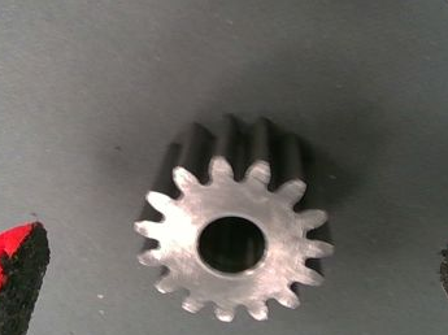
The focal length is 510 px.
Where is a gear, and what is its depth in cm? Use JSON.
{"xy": [233, 243], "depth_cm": 11.5}
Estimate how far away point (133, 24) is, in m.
0.115
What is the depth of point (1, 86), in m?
0.125
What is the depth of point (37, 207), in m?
0.137
